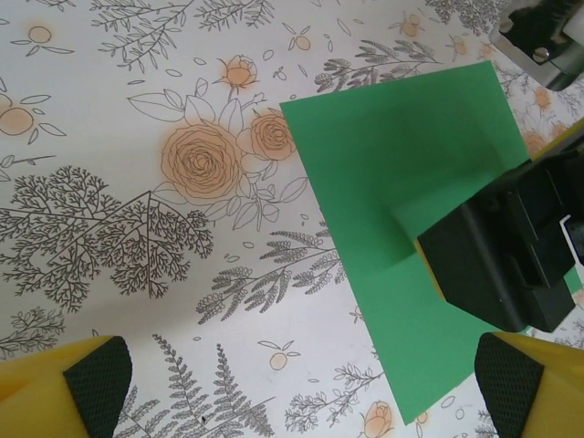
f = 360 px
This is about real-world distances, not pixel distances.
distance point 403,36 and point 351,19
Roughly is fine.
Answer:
approx. 4cm
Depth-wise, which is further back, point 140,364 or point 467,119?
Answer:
point 467,119
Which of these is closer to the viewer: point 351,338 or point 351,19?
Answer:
point 351,338
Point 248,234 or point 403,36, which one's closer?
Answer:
point 248,234
